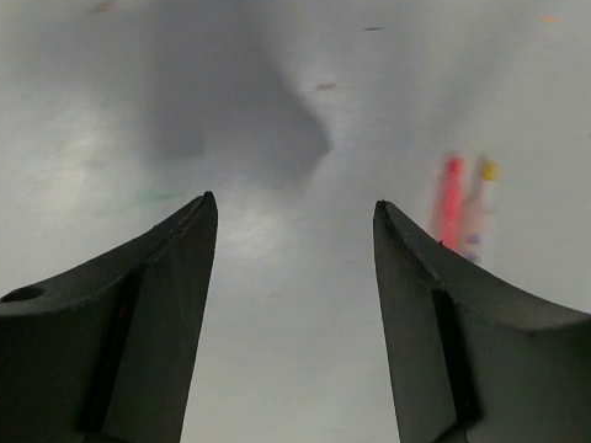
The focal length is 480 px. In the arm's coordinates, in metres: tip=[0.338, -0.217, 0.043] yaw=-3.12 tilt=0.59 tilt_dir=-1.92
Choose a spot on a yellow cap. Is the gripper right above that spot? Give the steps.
Yellow cap: at (490, 171)
Where the gripper would land: (278, 172)
Error right in the image ≈ 0.091 m
Error up in the image ≈ -0.008 m
Image right, in the arm's axes = (cos(yaw), sin(yaw)) = (cos(-3.12), sin(-3.12)) = (-1.000, -0.022)
Image up, in the arm's axes = (-sin(yaw), cos(yaw)) = (0.022, -1.000)
Move = error right × image right + error up × image up = 0.091 × (-1.000, -0.022) + (-0.008) × (0.022, -1.000) = (-0.091, 0.006) m
New position = tip + move = (0.338, -0.217) + (-0.091, 0.006) = (0.247, -0.211) m
Length of the move = √((-0.091)² + 0.006²) = 0.091 m
Lined up (within 0.02 m)? 0.091 ≥ 0.02, so no
